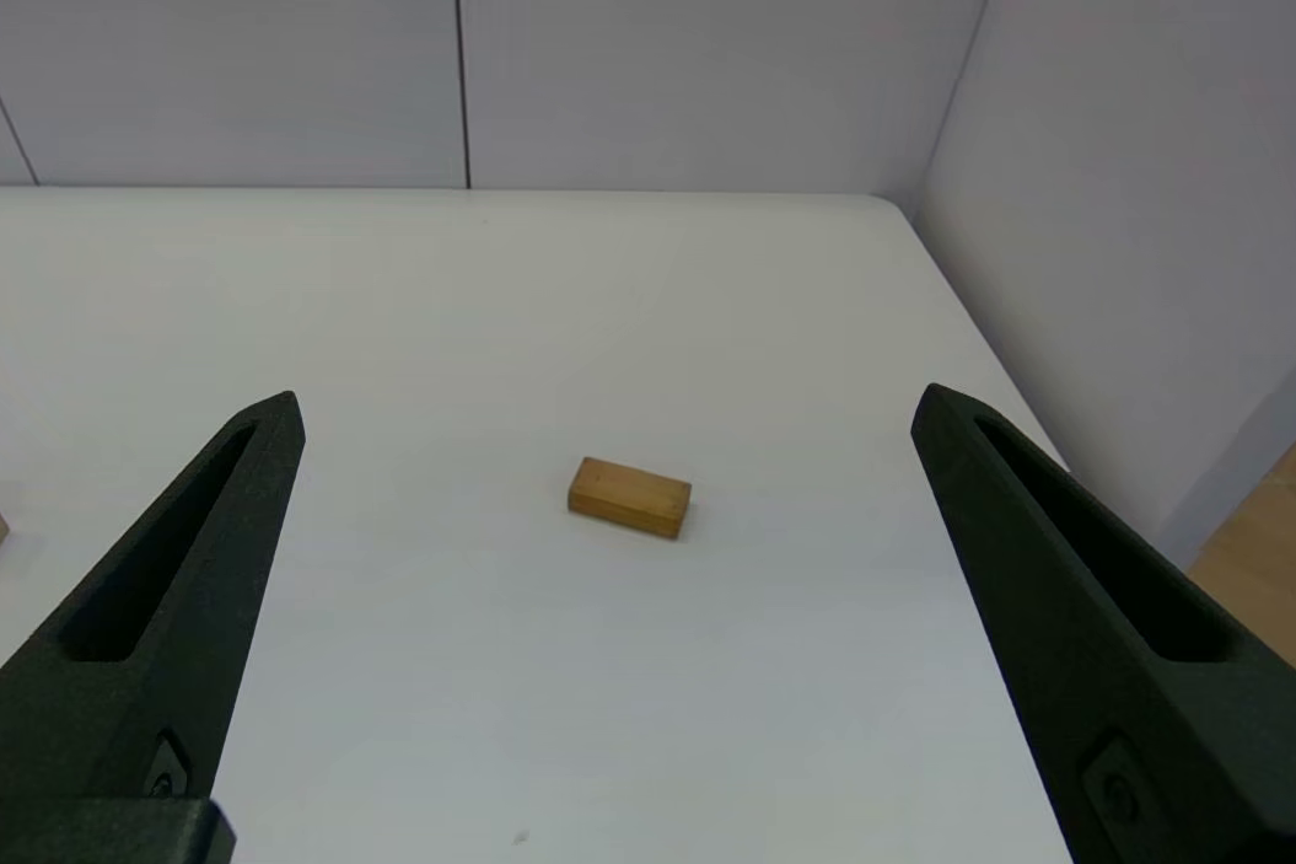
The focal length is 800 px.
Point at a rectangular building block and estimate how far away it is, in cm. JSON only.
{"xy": [625, 495], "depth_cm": 37.2}
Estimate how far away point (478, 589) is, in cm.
35.4
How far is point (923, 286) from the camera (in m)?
0.548
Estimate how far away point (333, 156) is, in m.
0.650
